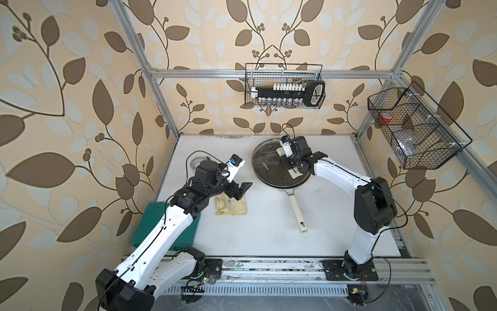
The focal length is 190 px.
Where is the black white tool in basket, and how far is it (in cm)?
(281, 94), 84.7 cm
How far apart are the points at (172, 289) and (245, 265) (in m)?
0.28
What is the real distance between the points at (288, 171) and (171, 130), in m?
0.80
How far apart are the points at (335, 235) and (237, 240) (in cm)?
43.5
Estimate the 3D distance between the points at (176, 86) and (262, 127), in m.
0.55
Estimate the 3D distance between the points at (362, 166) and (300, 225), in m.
0.58
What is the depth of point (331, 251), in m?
0.82
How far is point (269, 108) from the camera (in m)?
1.11
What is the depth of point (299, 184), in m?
0.90
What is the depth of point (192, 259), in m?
0.63
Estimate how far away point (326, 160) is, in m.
0.63
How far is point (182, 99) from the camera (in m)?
1.06
